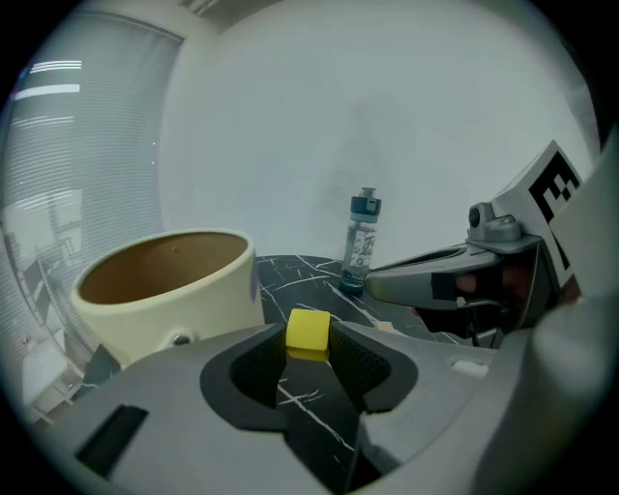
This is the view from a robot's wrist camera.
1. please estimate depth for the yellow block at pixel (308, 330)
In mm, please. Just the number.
113
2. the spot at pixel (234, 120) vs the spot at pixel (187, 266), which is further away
spot at pixel (234, 120)
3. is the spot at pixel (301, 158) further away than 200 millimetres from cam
Yep.
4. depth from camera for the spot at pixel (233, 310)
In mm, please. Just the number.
92
